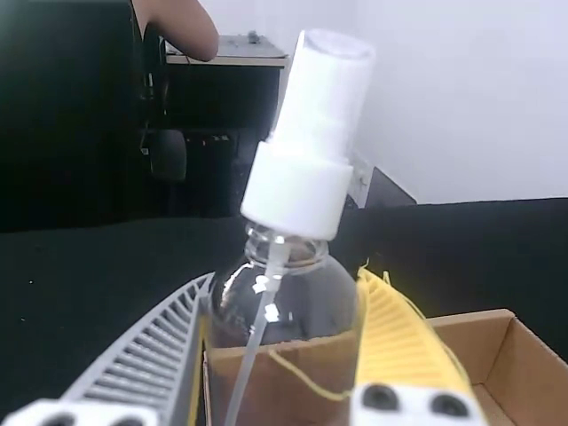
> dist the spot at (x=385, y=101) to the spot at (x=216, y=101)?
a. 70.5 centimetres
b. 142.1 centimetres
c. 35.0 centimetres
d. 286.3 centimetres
a
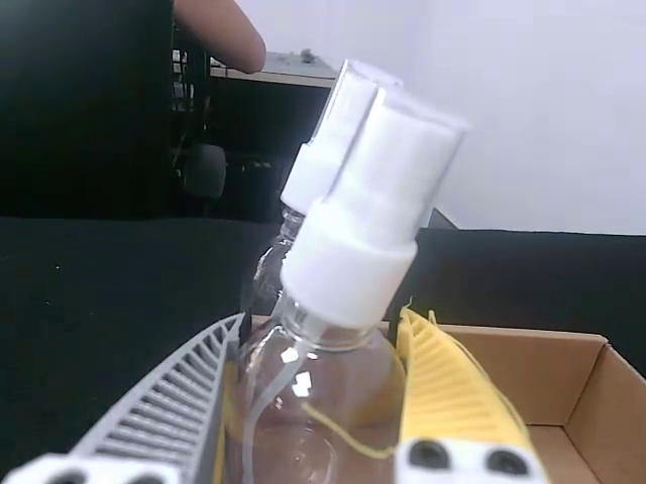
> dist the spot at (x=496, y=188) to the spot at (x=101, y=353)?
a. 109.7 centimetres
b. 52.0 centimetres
a
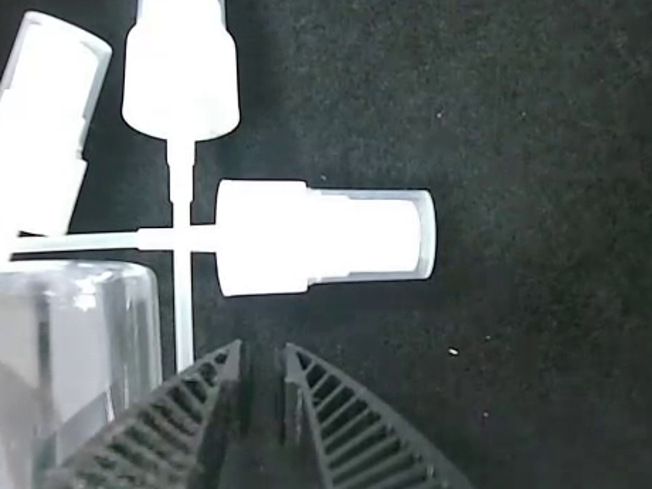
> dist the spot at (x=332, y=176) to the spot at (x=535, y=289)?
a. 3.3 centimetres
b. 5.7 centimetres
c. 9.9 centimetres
b
